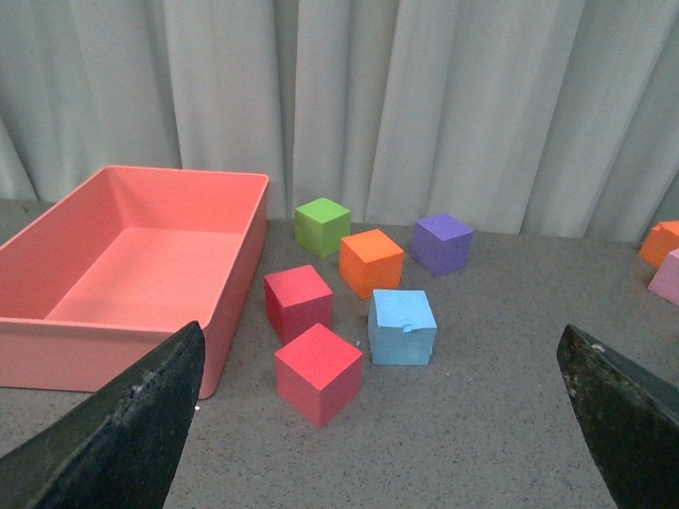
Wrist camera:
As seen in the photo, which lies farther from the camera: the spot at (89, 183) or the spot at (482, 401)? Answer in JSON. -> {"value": "spot at (89, 183)"}
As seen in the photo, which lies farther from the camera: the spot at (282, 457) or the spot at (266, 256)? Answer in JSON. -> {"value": "spot at (266, 256)"}
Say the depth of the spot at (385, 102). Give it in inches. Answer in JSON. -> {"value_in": 23.5}
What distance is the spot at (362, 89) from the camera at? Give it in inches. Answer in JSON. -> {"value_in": 24.3}
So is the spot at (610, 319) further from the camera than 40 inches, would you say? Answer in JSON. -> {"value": false}
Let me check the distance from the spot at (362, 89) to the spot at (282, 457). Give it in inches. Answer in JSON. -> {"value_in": 19.6}
